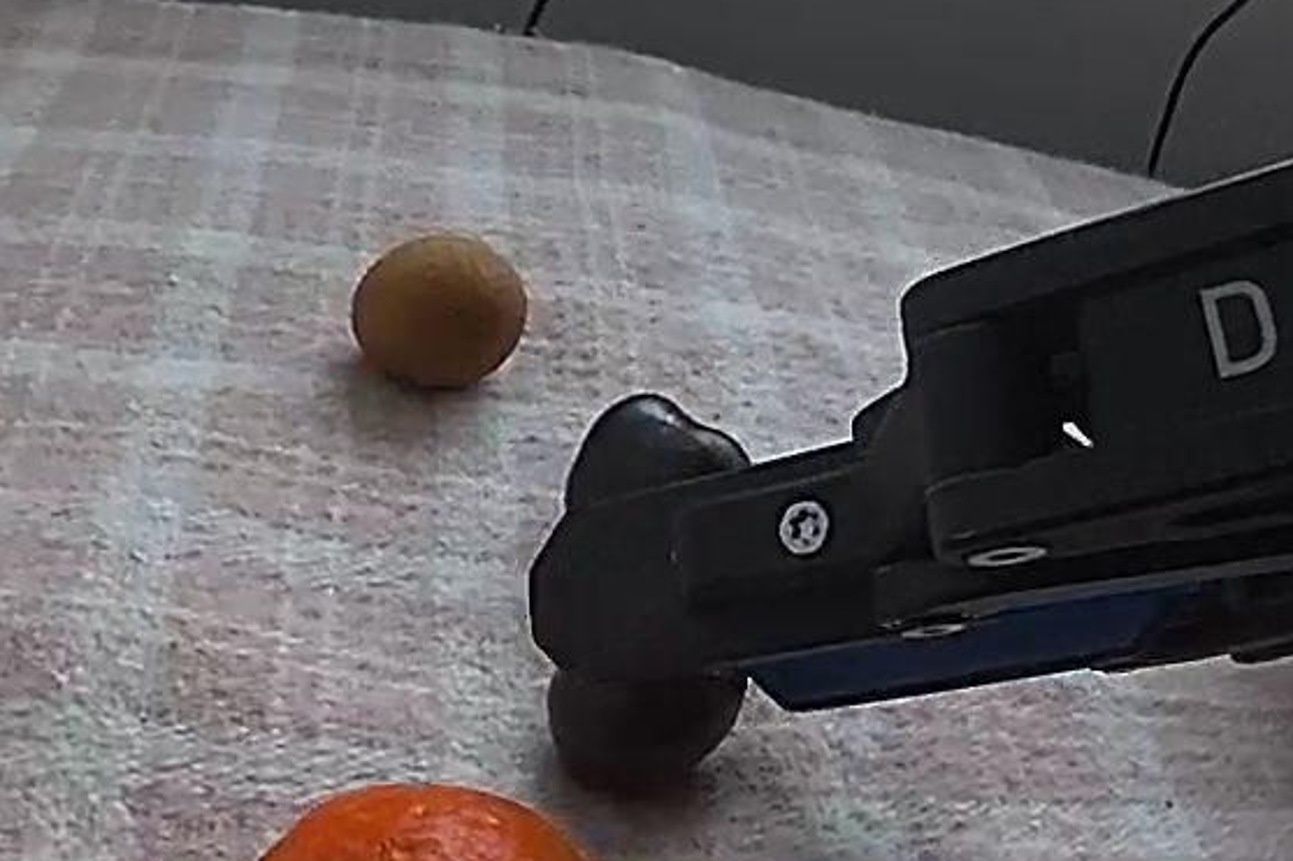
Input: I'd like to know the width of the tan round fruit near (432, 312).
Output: 2.6 cm.
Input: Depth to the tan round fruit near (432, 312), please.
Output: 22.2 cm.
